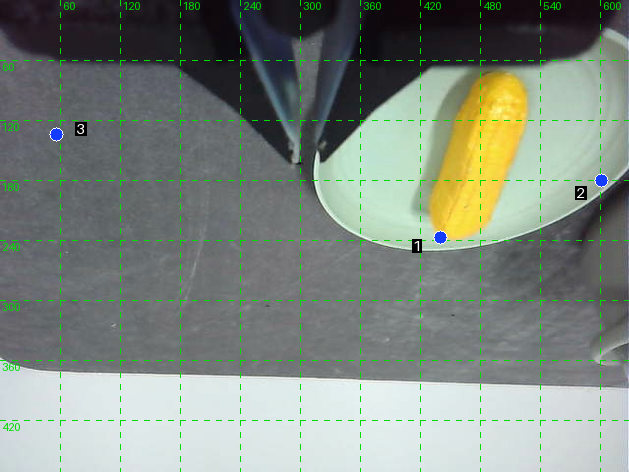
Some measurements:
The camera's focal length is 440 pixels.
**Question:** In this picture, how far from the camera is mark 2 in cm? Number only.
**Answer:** 30.0

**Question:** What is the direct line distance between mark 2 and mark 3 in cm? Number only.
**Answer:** 36.2

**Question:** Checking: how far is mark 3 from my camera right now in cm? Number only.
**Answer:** 28.9

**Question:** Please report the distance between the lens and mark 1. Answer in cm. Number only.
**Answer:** 36.1

